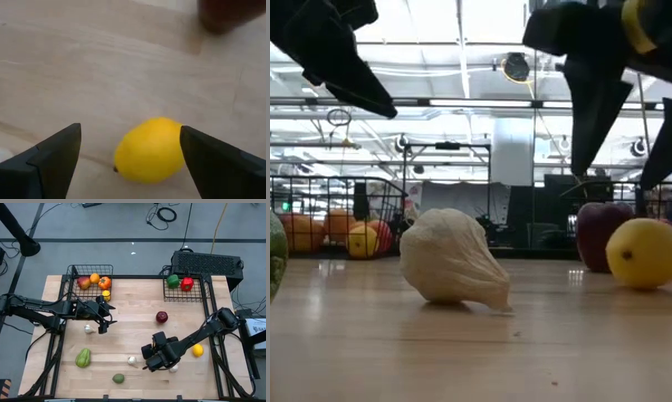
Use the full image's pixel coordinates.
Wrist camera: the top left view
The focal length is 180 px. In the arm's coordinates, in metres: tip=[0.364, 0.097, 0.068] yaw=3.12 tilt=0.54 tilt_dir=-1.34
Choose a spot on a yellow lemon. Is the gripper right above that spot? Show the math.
Yellow lemon: at (150, 149)
Spot straight below the gripper: (135, 130)
Gap right in the image ≈ 0.011 m
Gap up in the image ≈ -0.015 m
Image right, in the arm's axes = (cos(yaw), sin(yaw)) = (cos(3.12), sin(3.12)) = (-1.000, 0.022)
Image up, in the arm's axes = (-sin(yaw), cos(yaw)) = (-0.022, -1.000)
Move = gap right × image right + gap up × image up = 0.011 × (-1.000, 0.022) + (-0.015) × (-0.022, -1.000) = (-0.011, 0.015) m
New position = tip + move = (0.364, 0.097) + (-0.011, 0.015) = (0.353, 0.112) m
Distance to move = √((-0.011)² + 0.015²) = 0.019 m
Lined up (within 0.02 m)? 0.019 < 0.02, so yes
